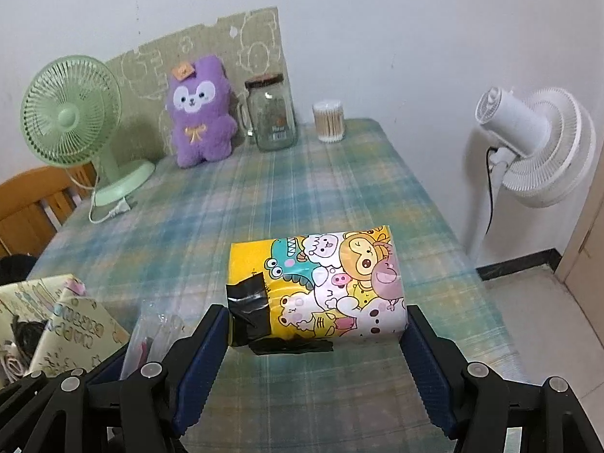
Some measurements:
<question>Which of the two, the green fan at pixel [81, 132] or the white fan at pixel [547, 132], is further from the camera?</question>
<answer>The white fan, I'd say.</answer>
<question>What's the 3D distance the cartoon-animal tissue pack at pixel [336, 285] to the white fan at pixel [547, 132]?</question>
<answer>My estimate is 625 millimetres.</answer>
